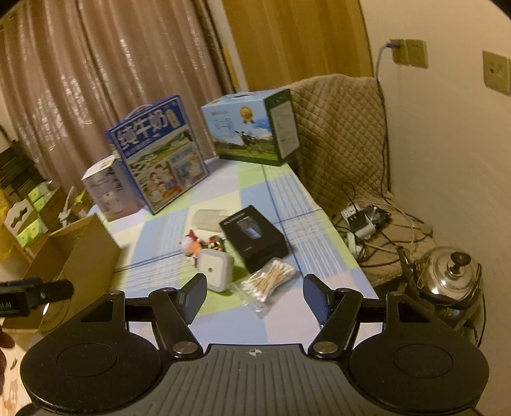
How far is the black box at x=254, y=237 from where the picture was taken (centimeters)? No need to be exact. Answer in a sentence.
Seen from the camera, the black box at x=254, y=237 lies at a depth of 41 cm.
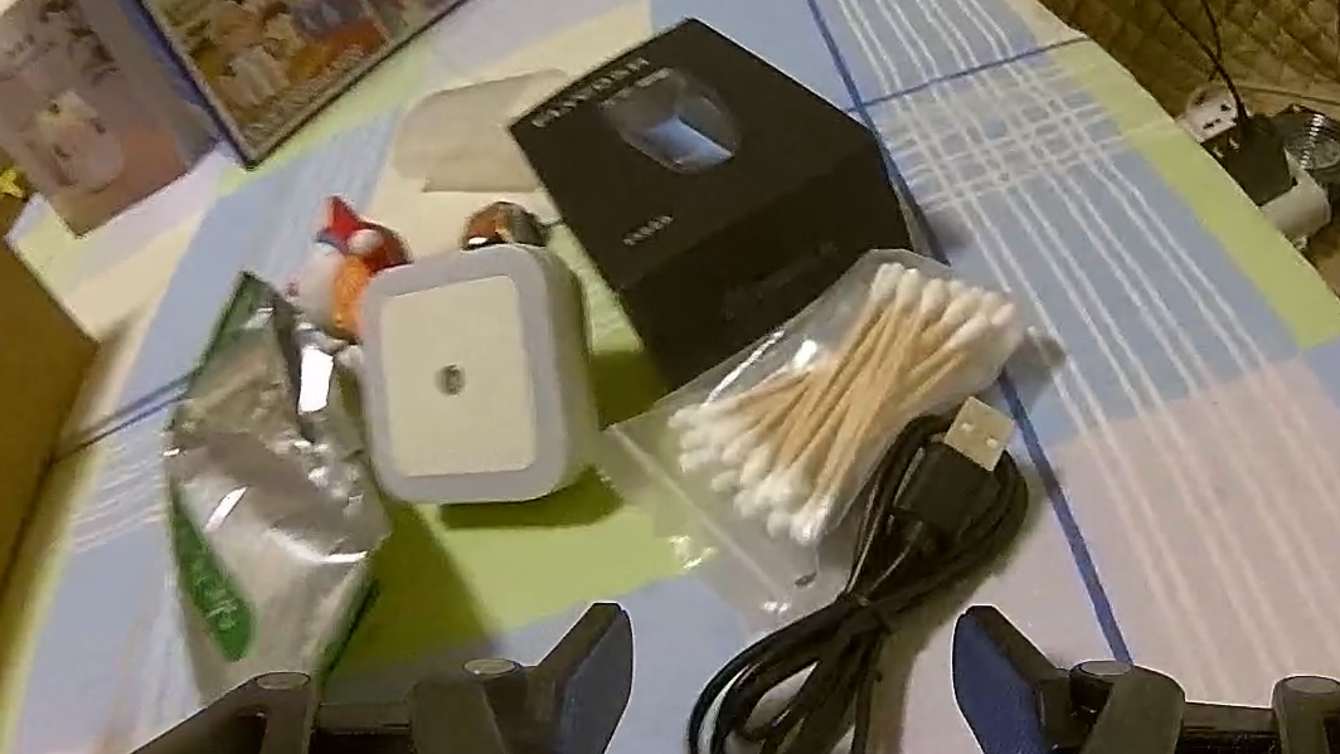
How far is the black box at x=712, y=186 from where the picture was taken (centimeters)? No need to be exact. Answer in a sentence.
Seen from the camera, the black box at x=712, y=186 lies at a depth of 24 cm.
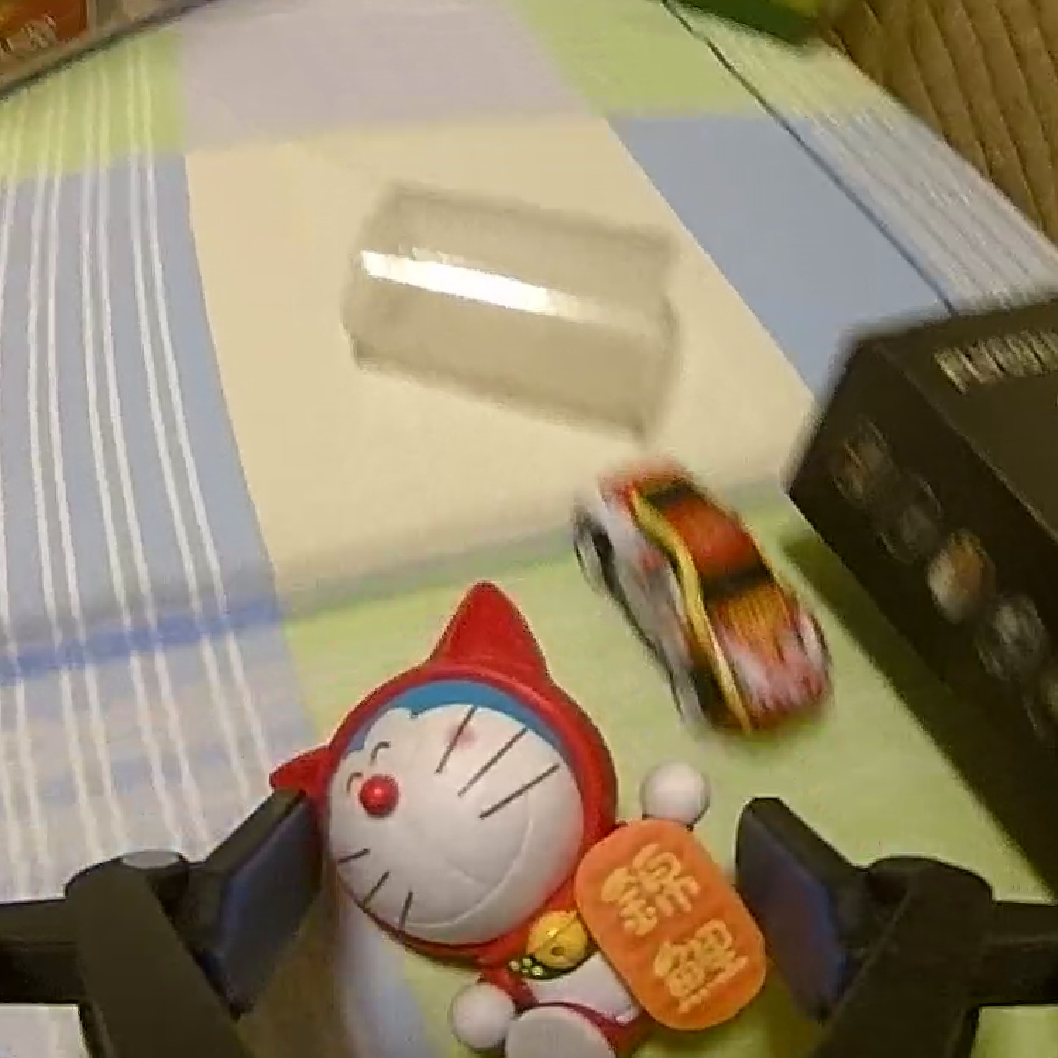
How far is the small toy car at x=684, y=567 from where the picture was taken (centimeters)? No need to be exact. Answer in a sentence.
Seen from the camera, the small toy car at x=684, y=567 lies at a depth of 20 cm.
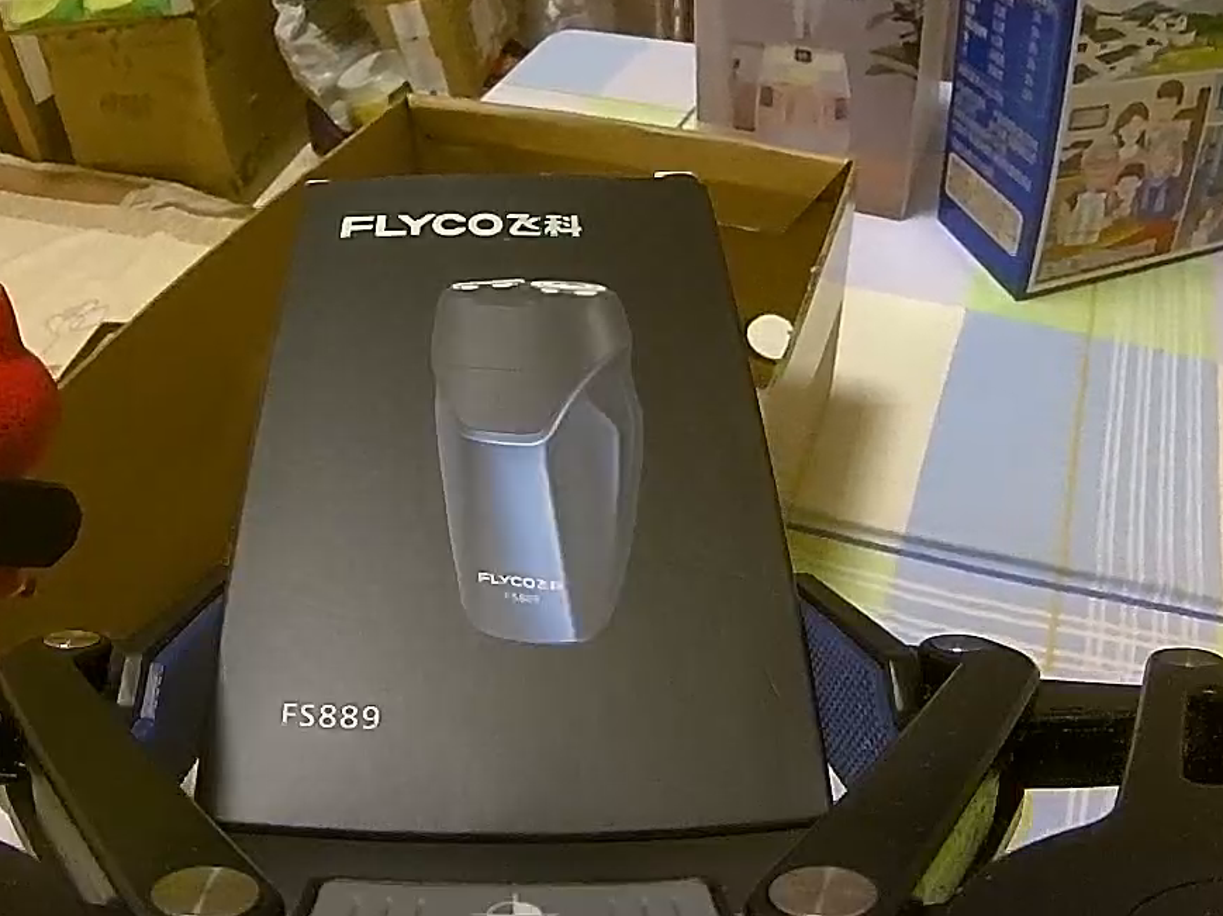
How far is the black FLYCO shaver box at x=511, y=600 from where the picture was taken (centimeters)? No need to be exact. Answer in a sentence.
Seen from the camera, the black FLYCO shaver box at x=511, y=600 lies at a depth of 12 cm.
